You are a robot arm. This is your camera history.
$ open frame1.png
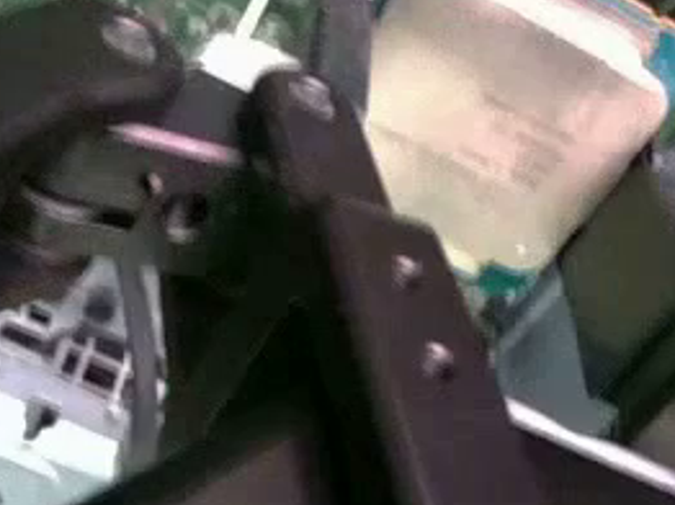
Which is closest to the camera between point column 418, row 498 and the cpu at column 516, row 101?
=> point column 418, row 498
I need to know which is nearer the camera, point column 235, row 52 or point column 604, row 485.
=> point column 604, row 485
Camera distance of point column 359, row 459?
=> 7.3 cm
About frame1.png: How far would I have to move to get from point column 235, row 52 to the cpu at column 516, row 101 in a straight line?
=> 4.1 cm
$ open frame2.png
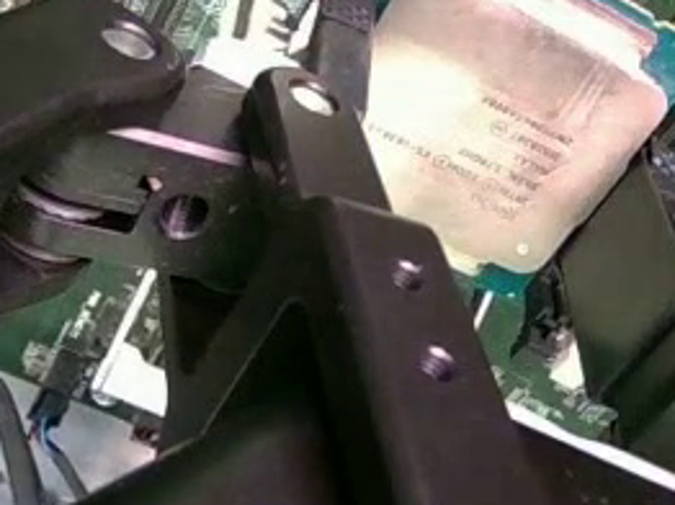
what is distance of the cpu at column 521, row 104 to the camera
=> 14.0 cm
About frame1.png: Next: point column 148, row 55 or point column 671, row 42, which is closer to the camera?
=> point column 148, row 55
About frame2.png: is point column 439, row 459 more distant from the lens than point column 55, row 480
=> nope
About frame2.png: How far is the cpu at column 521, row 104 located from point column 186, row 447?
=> 8.3 cm
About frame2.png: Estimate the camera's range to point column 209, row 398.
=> 9.8 cm
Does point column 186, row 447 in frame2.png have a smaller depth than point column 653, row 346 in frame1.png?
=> yep
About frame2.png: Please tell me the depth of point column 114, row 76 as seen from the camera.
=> 10.0 cm
